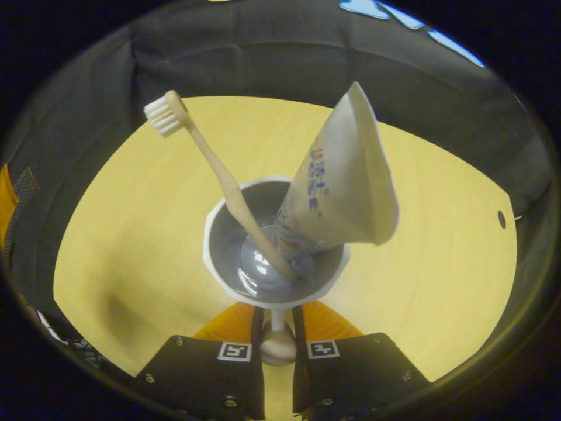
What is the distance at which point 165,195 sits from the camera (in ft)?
0.796

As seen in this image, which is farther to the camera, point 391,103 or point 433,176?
point 391,103

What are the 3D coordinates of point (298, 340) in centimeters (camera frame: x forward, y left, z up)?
(6.8, -0.9, -6.9)

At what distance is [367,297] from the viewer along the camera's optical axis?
0.174 meters

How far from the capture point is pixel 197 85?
45.9 cm

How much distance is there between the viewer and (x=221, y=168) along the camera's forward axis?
0.101 metres

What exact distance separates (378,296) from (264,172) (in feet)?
0.764

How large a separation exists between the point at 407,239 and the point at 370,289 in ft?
0.292

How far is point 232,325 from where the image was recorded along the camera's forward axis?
0.271 feet

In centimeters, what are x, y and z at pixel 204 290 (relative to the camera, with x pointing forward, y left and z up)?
(18.4, 8.6, -10.4)

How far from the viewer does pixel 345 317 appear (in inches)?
6.53

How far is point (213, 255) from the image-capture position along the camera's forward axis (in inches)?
3.59

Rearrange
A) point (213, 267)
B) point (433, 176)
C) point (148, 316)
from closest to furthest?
1. point (213, 267)
2. point (148, 316)
3. point (433, 176)

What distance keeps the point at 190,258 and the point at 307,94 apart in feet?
1.664

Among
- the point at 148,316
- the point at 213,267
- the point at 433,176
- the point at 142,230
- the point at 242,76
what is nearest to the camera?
the point at 213,267

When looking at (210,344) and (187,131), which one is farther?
(187,131)

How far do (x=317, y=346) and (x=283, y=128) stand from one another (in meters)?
0.332

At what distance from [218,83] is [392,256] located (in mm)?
687

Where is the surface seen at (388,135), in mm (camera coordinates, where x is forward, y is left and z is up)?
(294, -210, 165)

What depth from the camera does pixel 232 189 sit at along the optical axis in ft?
0.329

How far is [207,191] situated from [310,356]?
0.241m

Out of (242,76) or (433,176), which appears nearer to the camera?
(433,176)

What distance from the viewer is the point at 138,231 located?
21.7cm
